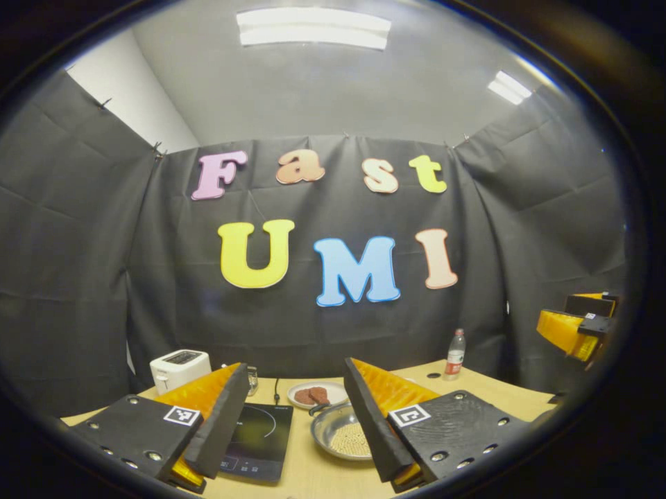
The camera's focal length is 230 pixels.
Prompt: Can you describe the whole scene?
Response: A wooden table holds kitchen items, including a white toaster, a black cooktop, a plate of reddish-brown food, a metal pan and a bottle. Black cloth covers the walls behind it, with large colourful letters hung on it. Two black and orange gripper fingers reach in at the front, and part of another gripper shows at the right.

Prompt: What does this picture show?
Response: It shows a gripper's fingers over a table of kitchen items, in front of a dark backdrop with big colourful letters.

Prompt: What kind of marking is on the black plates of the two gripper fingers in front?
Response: Each has a square black and white printed marker.

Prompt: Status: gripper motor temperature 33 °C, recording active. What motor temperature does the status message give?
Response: The gripper motor temperature is 33 °C.

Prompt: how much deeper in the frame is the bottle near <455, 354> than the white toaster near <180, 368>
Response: The difference in camera distance, the bottle near <455, 354> minus the white toaster near <180, 368>, is 17.9 cm.

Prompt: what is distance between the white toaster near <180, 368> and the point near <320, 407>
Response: The Euclidean distance from the white toaster near <180, 368> to the point near <320, 407> measures 43.3 cm.

